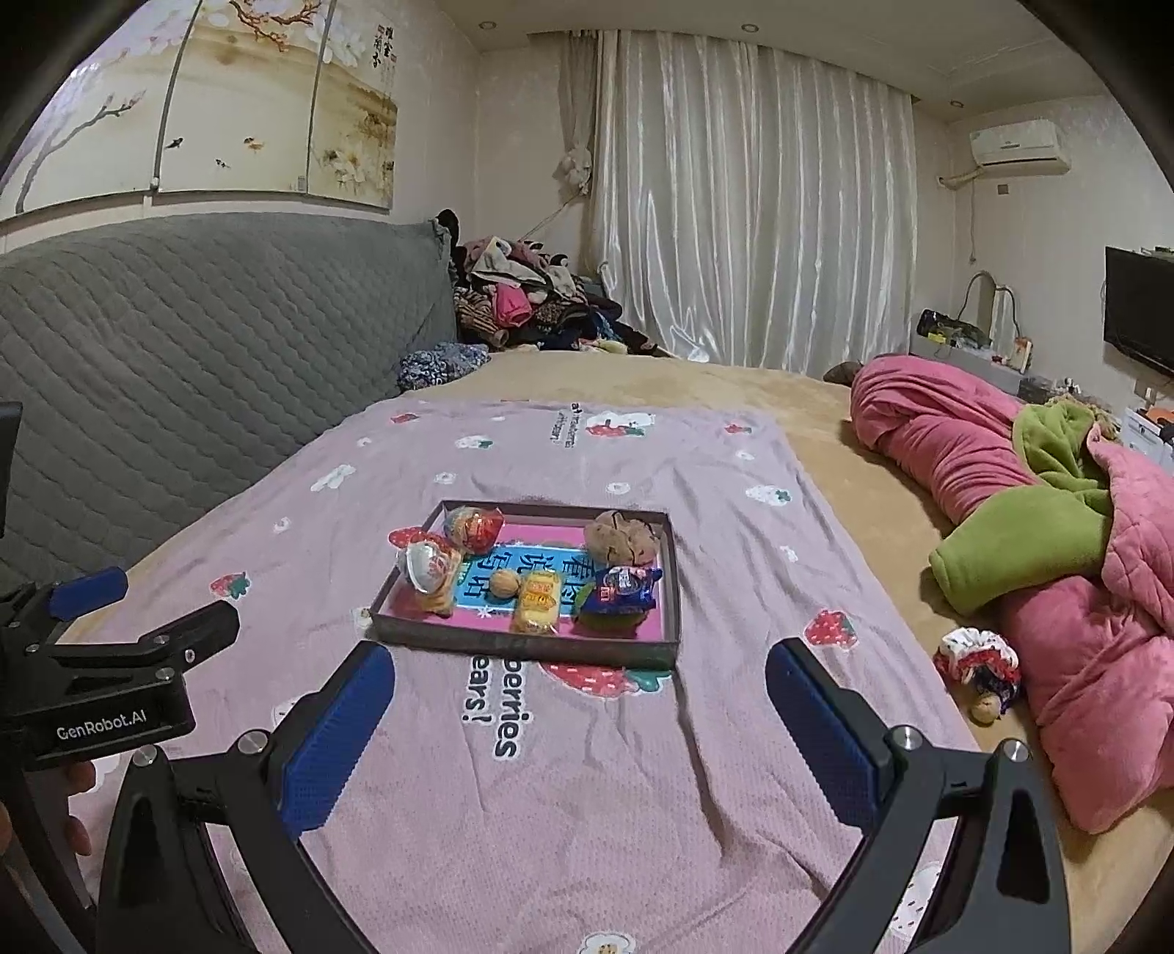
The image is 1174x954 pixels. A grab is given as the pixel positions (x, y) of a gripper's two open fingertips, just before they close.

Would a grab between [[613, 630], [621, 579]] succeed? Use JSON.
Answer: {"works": true}

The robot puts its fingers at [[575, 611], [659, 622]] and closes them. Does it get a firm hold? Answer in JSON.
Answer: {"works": true}

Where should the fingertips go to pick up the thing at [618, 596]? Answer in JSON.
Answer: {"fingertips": [[572, 613], [658, 615]]}

